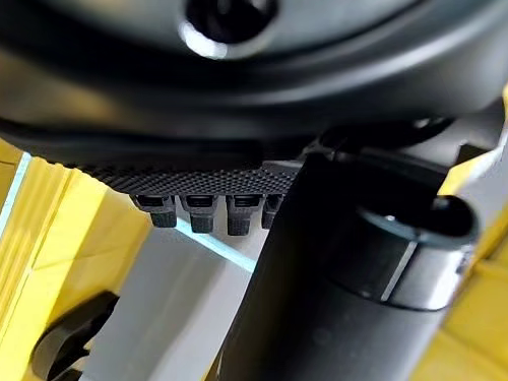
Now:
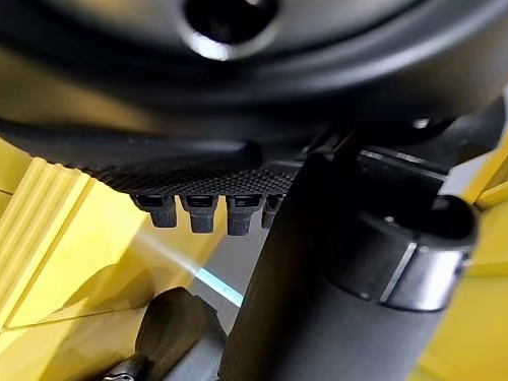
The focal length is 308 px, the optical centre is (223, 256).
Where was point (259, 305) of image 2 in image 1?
on the gripper
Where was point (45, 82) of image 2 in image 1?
on the gripper
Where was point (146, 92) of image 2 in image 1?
on the gripper
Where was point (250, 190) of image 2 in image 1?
on the gripper
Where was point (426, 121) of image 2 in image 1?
on the gripper
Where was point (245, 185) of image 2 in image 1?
on the gripper
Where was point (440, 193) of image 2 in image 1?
on the gripper
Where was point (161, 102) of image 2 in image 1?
on the gripper
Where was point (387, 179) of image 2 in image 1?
on the gripper
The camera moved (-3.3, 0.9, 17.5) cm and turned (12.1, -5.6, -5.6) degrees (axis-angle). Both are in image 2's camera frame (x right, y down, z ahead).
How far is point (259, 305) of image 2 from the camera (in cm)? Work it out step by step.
Match in image 1: it moves with the camera, so can't triangulate
Estimated depth ≈ 7.0 cm
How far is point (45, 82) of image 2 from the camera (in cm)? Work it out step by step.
Match in image 1: it moves with the camera, so can't triangulate
Estimated depth ≈ 4.7 cm
